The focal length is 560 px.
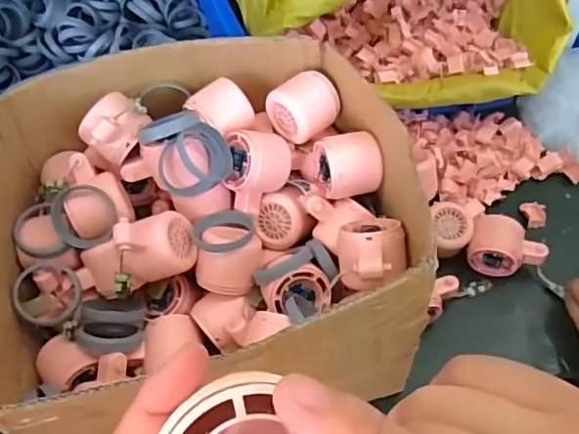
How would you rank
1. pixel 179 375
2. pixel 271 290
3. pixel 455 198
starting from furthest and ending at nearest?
pixel 455 198 > pixel 271 290 > pixel 179 375

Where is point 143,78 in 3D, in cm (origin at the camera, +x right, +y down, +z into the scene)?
(-14.5, -13.7, 55.8)

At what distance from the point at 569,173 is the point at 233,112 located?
18.49 inches

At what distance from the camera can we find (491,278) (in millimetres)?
658

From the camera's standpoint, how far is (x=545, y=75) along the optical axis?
0.728 m

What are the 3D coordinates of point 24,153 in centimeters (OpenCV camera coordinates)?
(-26.0, -6.2, 55.3)

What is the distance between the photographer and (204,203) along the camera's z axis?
0.554m

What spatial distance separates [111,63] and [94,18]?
0.416 m

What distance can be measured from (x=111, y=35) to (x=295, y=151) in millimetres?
467

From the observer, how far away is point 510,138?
763 mm

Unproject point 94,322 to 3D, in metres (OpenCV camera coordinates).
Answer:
(-0.183, 0.099, 0.529)

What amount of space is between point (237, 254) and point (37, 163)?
0.234 metres

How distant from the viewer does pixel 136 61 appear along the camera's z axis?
1.798 feet

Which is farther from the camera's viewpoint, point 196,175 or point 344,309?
point 196,175

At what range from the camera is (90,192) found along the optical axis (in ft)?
1.719

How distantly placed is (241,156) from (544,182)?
0.444 metres

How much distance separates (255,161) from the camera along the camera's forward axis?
1.690 feet

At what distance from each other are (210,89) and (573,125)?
487 mm

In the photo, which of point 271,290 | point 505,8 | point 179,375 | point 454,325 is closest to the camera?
point 179,375

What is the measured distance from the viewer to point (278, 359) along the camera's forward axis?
37.8cm

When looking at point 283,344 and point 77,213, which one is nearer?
point 283,344

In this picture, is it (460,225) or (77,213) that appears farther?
(460,225)

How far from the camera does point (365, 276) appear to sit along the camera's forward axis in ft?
1.453
